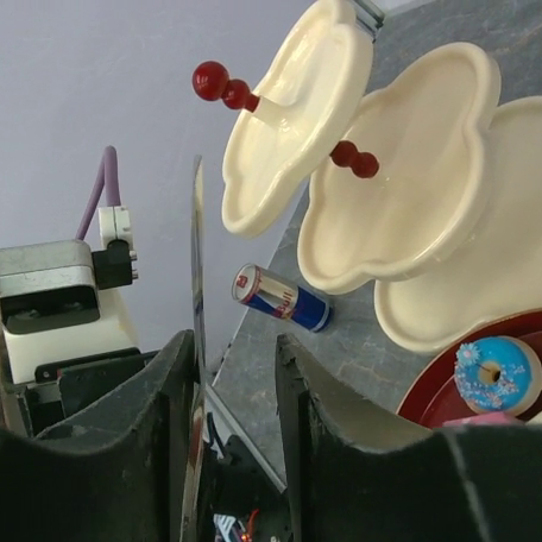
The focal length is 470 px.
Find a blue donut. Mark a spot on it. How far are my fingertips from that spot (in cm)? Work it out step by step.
Where the fingertips would meet: at (233, 342), depth ≈ 14.9 cm
Blue donut: at (497, 373), depth ≈ 38.0 cm
Forward = object depth - fingertip depth = 38.0 - 14.9 = 23.1 cm
Right of the fingertips ≈ 21.3 cm
Down from the fingertips ≈ 5.4 cm
Total distance = √(forward² + right² + down²) = √(23.1² + 21.3² + 5.4²) = 31.9 cm
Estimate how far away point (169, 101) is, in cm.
74.5
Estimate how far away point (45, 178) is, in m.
0.704
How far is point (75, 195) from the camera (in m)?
0.726
